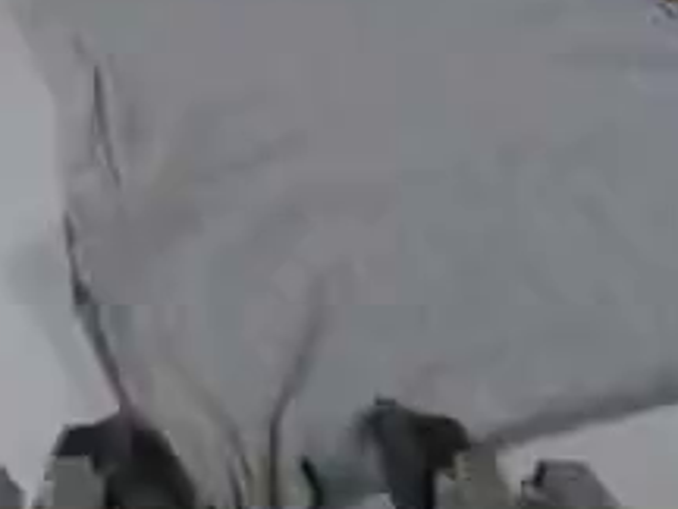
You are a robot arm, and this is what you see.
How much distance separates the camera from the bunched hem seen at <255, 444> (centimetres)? 22.7 centimetres.
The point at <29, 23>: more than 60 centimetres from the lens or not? No.
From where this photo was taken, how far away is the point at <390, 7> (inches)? 18.6 inches.
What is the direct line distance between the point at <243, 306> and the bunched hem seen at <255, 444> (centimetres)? 5.4 centimetres.
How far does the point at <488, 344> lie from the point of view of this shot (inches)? 10.3 inches.
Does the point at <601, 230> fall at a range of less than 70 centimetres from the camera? Yes.
